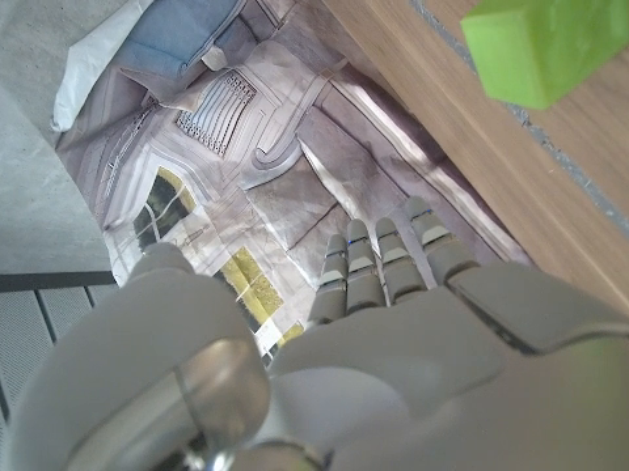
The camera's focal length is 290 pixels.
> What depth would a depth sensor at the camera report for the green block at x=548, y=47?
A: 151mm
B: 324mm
A
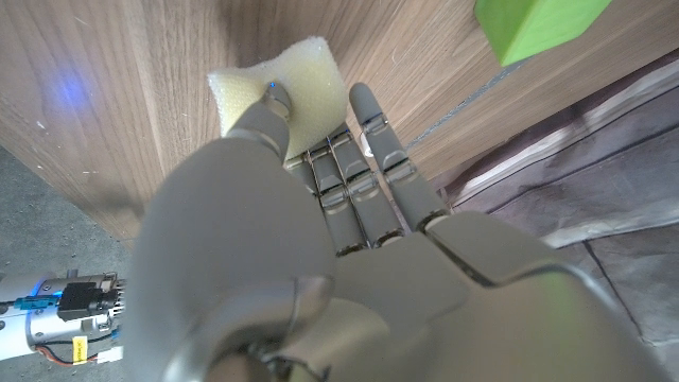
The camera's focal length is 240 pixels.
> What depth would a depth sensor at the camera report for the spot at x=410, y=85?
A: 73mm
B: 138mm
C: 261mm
C
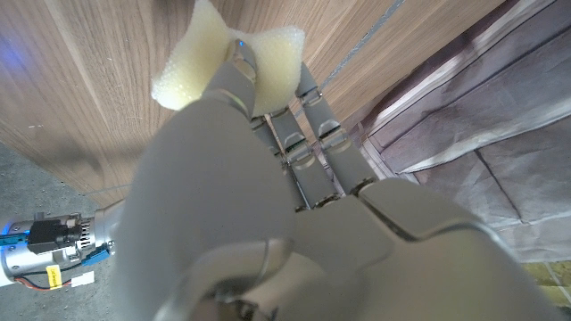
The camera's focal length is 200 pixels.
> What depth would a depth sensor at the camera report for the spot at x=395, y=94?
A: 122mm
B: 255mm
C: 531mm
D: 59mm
C
